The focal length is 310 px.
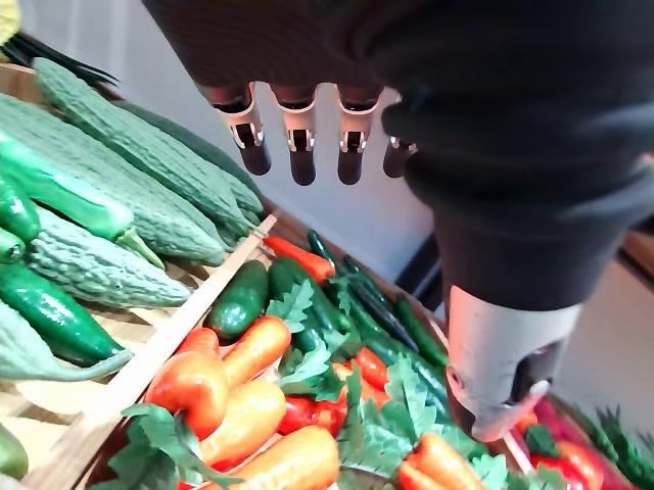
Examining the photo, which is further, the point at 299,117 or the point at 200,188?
the point at 200,188

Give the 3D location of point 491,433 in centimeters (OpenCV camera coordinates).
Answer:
(4.9, 5.6, 9.7)

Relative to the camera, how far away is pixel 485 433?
0.098 meters

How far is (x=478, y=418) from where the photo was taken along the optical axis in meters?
0.094

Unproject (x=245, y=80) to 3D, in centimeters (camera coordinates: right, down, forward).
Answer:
(-2.5, -4.9, 8.7)

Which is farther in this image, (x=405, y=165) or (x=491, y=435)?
(x=491, y=435)

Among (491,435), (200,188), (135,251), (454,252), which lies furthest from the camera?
(200,188)

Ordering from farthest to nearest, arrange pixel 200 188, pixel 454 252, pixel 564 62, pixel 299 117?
pixel 200 188, pixel 299 117, pixel 454 252, pixel 564 62

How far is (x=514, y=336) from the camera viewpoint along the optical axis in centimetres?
7.6

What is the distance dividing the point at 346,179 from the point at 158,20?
0.480ft

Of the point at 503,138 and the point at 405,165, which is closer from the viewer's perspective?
the point at 503,138

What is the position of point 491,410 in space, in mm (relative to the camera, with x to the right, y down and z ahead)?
(46, 46, 91)

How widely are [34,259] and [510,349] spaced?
27.2cm

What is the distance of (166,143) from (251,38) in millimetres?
373

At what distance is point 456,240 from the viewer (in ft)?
0.212

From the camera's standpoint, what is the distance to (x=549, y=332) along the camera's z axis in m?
0.075

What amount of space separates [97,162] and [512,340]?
365 mm

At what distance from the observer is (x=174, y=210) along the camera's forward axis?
12.73 inches

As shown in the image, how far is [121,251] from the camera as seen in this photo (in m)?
0.240

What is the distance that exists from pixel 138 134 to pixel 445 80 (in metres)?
0.409

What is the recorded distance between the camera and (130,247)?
0.831 feet

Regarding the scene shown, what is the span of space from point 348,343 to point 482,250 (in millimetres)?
356

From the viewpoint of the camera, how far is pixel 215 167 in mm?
423
